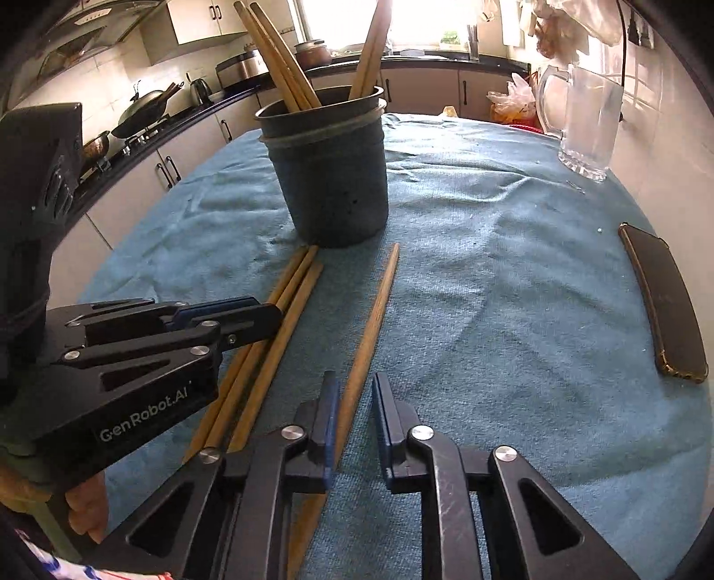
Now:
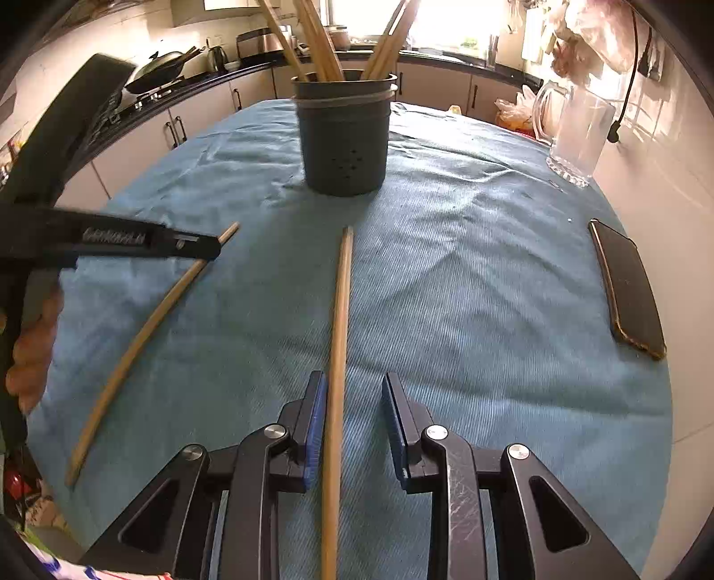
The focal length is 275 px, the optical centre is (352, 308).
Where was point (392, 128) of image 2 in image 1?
[388, 146]
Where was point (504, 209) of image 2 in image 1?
[530, 234]
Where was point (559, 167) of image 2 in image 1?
[573, 162]
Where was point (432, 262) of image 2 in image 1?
[458, 328]
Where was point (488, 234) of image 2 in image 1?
[519, 273]
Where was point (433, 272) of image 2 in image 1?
[460, 344]
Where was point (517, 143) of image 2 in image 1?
[524, 141]
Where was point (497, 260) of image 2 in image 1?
[533, 308]
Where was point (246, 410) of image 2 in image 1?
hidden
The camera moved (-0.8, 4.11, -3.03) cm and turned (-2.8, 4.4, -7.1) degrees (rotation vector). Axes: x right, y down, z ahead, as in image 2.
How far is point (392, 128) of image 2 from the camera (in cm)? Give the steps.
Match in image 1: (388, 146)
Lens distortion: too large to triangulate
Depth by eye ≈ 32.0 cm
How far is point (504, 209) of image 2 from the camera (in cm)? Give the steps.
Match in image 1: (530, 234)
Lens distortion: too large to triangulate
Depth by eye ≈ 21.3 cm
